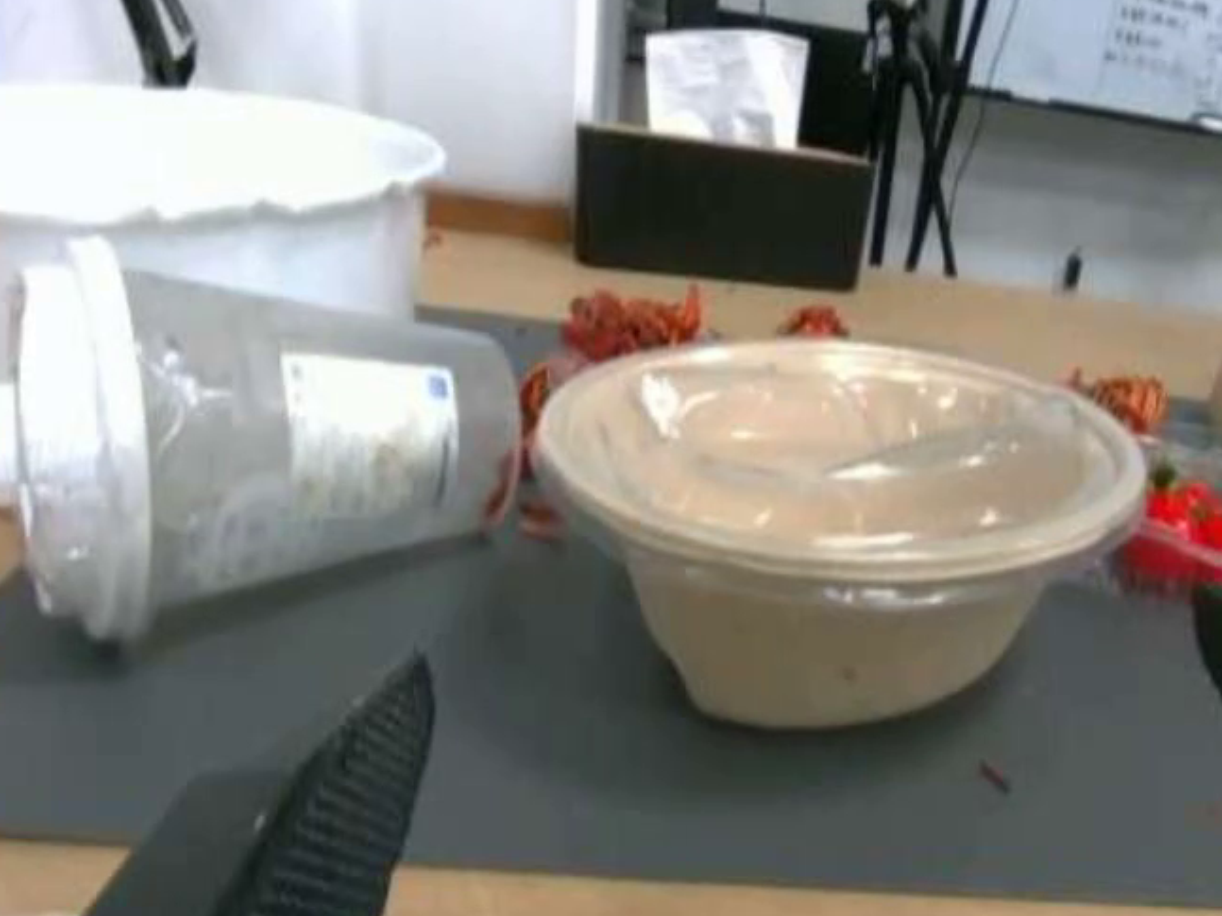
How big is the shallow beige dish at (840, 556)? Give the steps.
Physical size ≈ 13.2 cm
Endpoints: (840, 344), (840, 724)
Size in the image = 724 - 344 = 380 px
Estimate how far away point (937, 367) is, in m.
0.375
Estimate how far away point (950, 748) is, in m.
0.298
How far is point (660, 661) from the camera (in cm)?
32.0
